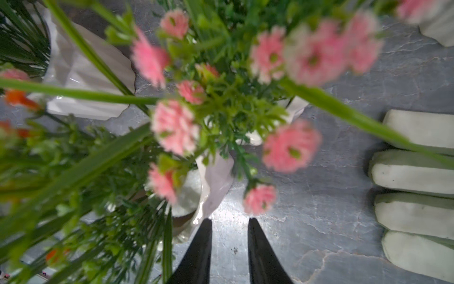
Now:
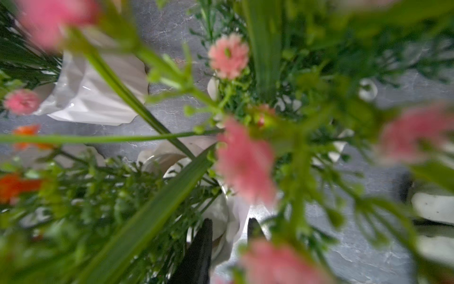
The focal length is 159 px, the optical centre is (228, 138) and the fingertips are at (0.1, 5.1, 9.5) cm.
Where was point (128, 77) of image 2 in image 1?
[114, 71]
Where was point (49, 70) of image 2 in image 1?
[38, 64]
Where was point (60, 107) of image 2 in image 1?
[49, 98]
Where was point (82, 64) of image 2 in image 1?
[70, 57]
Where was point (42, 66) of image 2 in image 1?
[32, 61]
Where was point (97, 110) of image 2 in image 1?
[84, 102]
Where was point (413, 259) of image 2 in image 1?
[377, 226]
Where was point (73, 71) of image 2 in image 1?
[61, 64]
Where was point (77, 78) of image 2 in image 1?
[65, 70]
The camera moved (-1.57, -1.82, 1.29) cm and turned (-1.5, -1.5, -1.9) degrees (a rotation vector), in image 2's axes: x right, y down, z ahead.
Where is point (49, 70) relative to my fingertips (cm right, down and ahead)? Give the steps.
In image 1: (38, 64)
Lens distortion: small, but non-square pixels can throw off triangulation
Estimated depth ≈ 13.6 cm
Right of the camera ≈ -15.4 cm
Down from the camera ≈ -5.4 cm
Offset = (right, down, depth) - fingertips = (-15.4, -5.4, 13.6) - (0.1, 5.1, 9.5) = (-15.5, -10.5, 4.1) cm
Would closing now pinch that exact spot? no
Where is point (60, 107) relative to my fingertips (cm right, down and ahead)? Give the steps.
In image 1: (49, 98)
Lens distortion: small
With the camera's turn undone = (49, 98) rotated by (1.5, 1.5, 1.9) degrees = (58, 89)
Shift in y = 89 - 107 = -18 px
Pixels from centre = 89 - 138 = -49 px
Depth = (focal length × move down - pixels from centre × move ahead) / shift = (159 × (-1.82) - (-49) × 1.29) / (-18) = (-289.38 - (-63.21)) / (-18) = -226.17 / (-18) = 12.6 cm
Right of the camera ≈ -13.3 cm
Down from the camera ≈ -2.3 cm
Offset = (right, down, depth) - fingertips = (-13.3, -2.3, 12.6) - (0.1, 5.1, 9.5) = (-13.4, -7.4, 3.1) cm
Would closing now pinch that exact spot? no
